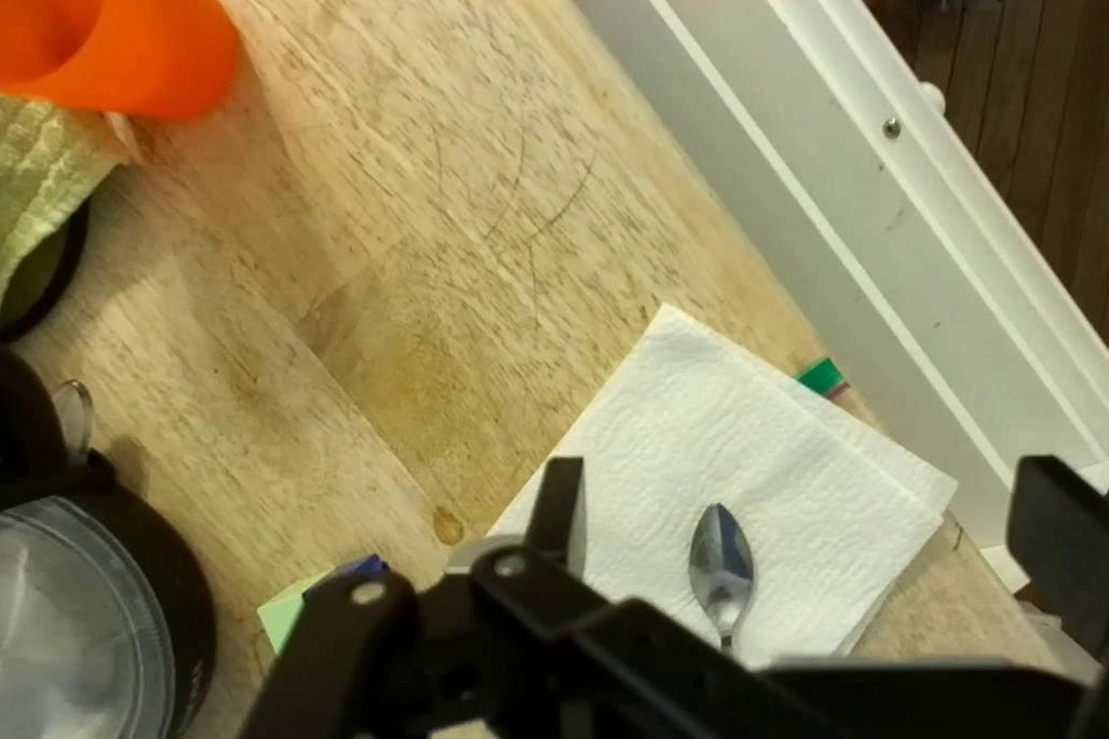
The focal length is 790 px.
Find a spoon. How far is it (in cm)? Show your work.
Location: (721, 566)
Edge pixels: (689, 581), (754, 574)
Apparent span = √((754 − 689)² + (581 − 574)²) = 65 px
Actual span ≈ 2.7 cm
Depth = focal length × actual span ÷ apparent span = 790 × 2.7 ÷ 65 = 32.8 cm
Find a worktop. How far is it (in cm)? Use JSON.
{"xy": [420, 216], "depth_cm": 32.5}
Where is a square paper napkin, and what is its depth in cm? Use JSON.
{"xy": [775, 454], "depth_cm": 32.1}
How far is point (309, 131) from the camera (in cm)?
32.5
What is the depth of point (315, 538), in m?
0.343
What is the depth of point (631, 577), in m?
0.334
